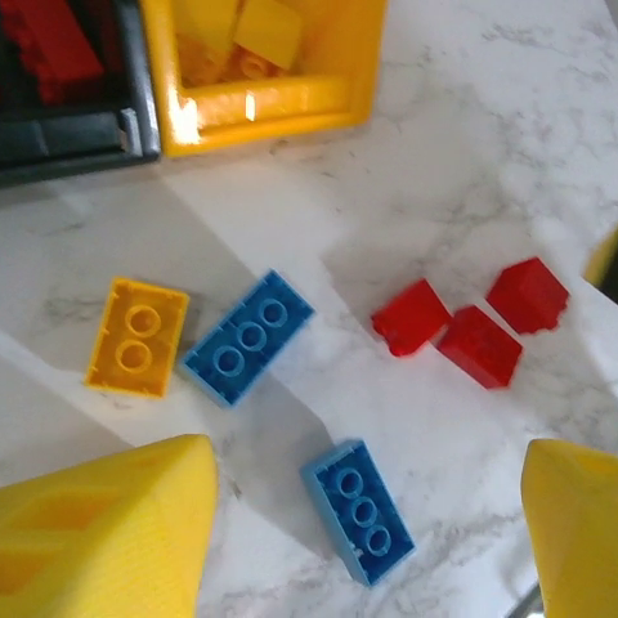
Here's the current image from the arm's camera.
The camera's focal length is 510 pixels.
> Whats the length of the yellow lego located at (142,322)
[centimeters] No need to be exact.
5
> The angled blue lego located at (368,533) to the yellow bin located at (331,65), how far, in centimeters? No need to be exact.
25
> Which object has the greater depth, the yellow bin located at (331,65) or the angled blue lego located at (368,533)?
yellow bin
